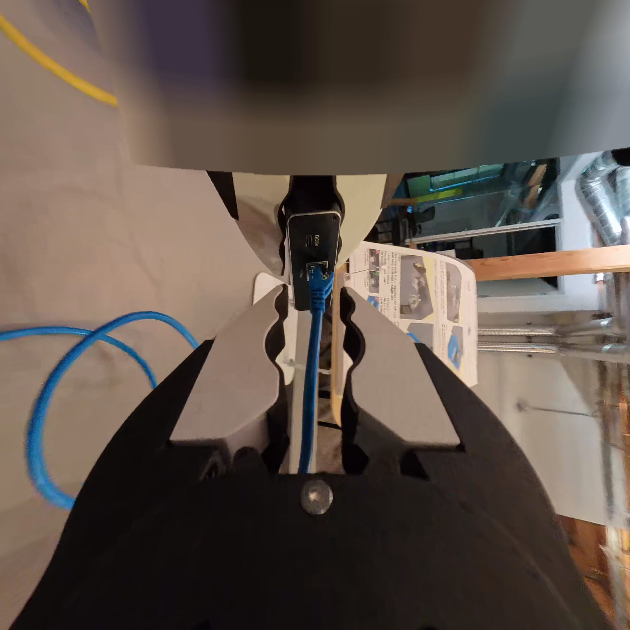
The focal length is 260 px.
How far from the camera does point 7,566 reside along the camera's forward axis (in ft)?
0.698

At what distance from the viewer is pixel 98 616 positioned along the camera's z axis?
1.45 inches

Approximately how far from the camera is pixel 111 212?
0.940 feet

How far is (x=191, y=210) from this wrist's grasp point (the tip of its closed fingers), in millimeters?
318

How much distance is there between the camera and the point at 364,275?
47.8cm

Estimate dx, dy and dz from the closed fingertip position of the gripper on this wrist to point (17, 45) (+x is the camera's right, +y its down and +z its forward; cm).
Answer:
(-25.3, -21.4, 7.2)

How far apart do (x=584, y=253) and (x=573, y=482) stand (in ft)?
10.793

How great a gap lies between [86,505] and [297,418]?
63.4 centimetres

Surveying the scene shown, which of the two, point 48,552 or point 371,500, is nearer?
point 371,500

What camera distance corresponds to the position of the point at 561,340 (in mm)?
3575

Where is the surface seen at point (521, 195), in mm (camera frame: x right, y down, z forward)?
(3198, -1847, 4093)

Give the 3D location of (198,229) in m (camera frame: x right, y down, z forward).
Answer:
(-0.172, -0.126, 0.390)

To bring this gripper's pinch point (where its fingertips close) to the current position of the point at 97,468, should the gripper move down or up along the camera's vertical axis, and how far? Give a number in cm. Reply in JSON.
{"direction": "down", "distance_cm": 4.8}

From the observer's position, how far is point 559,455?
360.8cm

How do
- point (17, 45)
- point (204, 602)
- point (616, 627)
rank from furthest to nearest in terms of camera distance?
point (616, 627), point (17, 45), point (204, 602)

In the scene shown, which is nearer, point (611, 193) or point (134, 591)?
point (134, 591)

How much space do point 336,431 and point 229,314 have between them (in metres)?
2.732

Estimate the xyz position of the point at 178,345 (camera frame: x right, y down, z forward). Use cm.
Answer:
(-18.4, 4.0, 35.6)

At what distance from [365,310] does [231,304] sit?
1.228 feet

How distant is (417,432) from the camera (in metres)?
0.065

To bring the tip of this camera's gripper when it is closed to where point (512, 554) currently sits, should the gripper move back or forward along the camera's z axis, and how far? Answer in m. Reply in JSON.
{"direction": "back", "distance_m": 0.109}

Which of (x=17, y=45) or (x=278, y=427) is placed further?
(x=17, y=45)

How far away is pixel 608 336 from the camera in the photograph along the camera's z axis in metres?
2.799

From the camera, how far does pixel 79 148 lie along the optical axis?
262mm

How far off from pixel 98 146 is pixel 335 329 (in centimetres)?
37.6

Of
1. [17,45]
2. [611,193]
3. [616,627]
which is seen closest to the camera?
[17,45]

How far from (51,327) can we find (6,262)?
2.37 inches
